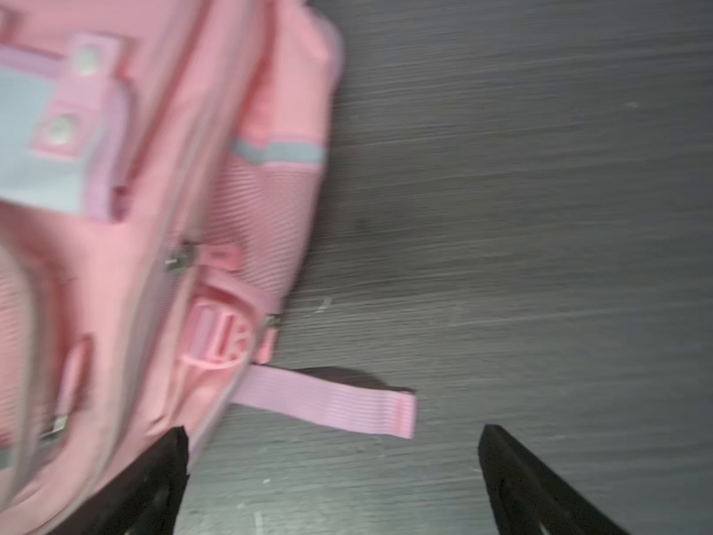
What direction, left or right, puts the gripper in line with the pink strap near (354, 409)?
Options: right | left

right

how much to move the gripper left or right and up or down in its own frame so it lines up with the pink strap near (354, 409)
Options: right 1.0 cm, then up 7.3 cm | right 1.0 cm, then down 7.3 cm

right 1.0 cm, then down 7.3 cm

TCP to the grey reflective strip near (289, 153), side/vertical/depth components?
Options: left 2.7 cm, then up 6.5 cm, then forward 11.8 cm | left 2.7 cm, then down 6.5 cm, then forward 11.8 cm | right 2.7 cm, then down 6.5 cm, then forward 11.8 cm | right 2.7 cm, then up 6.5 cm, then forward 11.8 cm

left 2.7 cm, then up 6.5 cm, then forward 11.8 cm

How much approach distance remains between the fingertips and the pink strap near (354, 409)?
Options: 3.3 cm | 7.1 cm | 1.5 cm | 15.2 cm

7.1 cm

